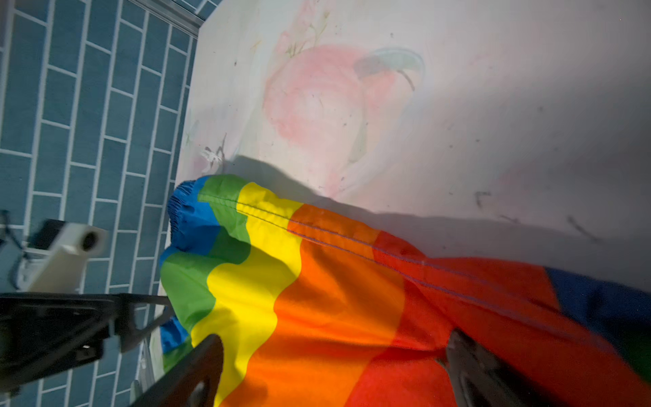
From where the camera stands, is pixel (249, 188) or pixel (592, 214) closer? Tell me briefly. Pixel (592, 214) is in front.
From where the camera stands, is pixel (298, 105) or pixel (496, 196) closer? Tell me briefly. Pixel (496, 196) is in front.
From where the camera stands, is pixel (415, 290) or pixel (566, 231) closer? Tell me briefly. Pixel (566, 231) is in front.
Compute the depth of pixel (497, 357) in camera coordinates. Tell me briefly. I'd say 0.077 m.
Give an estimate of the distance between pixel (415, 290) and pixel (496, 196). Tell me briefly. About 0.050 m.
